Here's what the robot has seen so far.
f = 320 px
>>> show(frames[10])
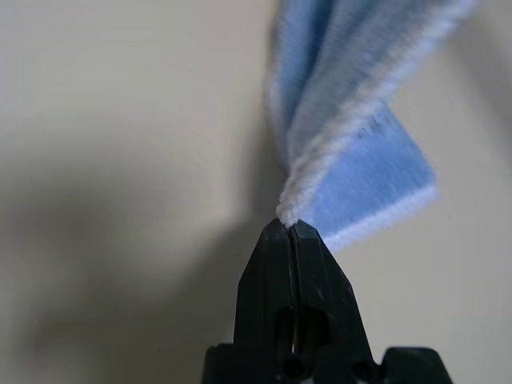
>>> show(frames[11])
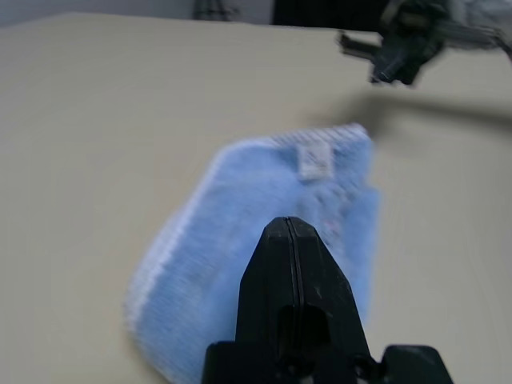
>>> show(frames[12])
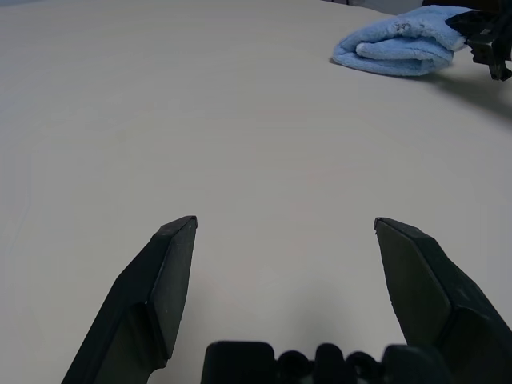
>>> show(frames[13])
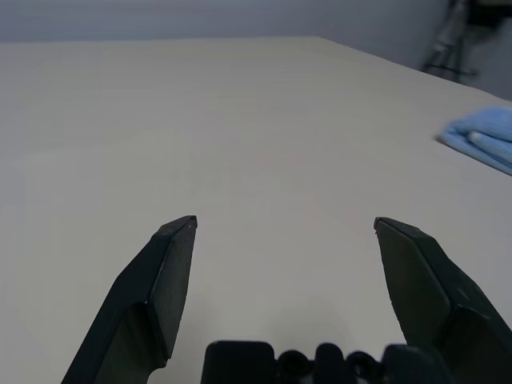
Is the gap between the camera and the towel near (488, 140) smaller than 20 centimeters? no
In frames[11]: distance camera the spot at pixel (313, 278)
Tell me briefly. Approximately 8.9 centimeters.
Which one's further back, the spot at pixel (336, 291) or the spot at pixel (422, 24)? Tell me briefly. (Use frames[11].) It would be the spot at pixel (422, 24).
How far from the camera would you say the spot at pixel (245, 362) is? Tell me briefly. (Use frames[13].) Close to 6.1 centimeters.
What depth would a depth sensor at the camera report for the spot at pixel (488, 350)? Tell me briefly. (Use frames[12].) 6.6 centimeters, roughly.
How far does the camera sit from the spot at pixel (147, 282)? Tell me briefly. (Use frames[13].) Its depth is about 7.5 centimeters.
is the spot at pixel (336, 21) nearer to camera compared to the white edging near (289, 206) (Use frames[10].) no
